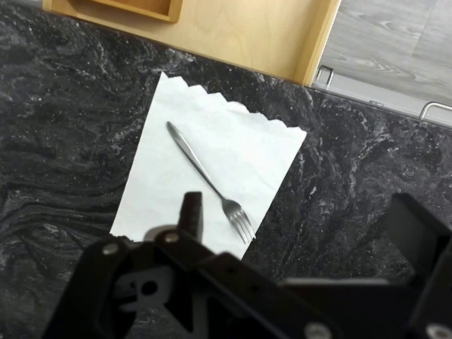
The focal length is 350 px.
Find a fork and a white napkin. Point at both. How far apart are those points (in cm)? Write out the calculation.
Fork: pixel (231, 207), depth ≈ 48.7 cm
White napkin: pixel (246, 146), depth ≈ 45.2 cm
Gap across the image ≈ 8.6 cm
Depth gap = 48.7 - 45.2 = 3.5 cm
Distance = √(gap across the image² + depth gap²) = √(8.6² + 3.5²) = 9.3 cm
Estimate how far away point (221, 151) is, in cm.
45.6
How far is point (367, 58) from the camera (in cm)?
123.4
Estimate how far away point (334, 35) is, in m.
1.21
